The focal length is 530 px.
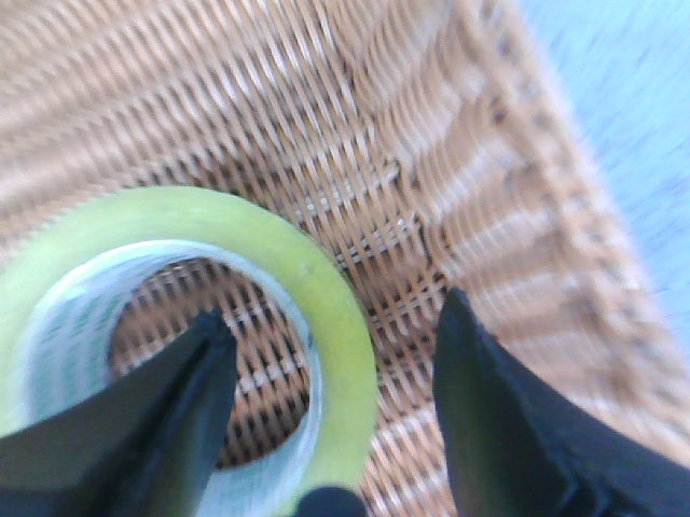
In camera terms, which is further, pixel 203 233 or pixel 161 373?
pixel 203 233

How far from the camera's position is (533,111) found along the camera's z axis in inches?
5.56

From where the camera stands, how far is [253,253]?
0.462 ft

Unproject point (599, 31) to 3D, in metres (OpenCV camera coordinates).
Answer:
(0.100, -0.080, 0.210)

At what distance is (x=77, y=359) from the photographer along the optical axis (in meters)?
0.163

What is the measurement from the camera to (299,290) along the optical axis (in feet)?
0.462

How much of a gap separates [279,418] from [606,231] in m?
0.126

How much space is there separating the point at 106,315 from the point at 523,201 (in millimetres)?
139

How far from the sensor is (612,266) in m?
0.139

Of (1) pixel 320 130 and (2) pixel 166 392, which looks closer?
(2) pixel 166 392

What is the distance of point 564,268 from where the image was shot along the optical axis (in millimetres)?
148

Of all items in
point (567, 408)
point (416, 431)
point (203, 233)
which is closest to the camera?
point (567, 408)

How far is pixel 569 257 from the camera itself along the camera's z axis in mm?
145

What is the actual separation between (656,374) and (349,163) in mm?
116

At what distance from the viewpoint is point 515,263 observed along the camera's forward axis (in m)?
0.162

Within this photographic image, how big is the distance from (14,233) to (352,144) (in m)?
0.129

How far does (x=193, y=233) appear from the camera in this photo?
0.141 m

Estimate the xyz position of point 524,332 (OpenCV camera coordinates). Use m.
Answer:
(0.057, 0.031, 0.170)

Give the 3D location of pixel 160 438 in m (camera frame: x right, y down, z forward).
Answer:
(-0.028, 0.030, 0.079)

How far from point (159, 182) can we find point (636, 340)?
0.163 m

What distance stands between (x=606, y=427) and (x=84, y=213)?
0.427 feet

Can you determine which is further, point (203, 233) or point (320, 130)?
point (320, 130)

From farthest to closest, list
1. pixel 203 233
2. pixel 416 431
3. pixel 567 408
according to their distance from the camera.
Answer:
pixel 416 431 > pixel 203 233 > pixel 567 408
